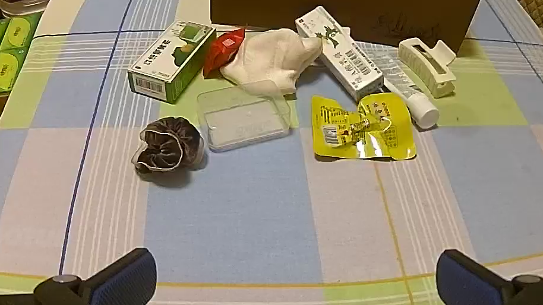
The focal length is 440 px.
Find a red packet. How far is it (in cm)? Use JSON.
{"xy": [222, 48], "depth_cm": 47.5}
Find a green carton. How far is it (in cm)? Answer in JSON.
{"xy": [171, 60], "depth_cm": 46.3}
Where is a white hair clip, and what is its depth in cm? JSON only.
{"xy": [430, 66], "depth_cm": 51.1}
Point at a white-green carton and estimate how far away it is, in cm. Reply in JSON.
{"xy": [338, 51], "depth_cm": 49.4}
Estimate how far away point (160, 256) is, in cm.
34.6
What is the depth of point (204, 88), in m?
0.482
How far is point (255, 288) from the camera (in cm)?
33.9
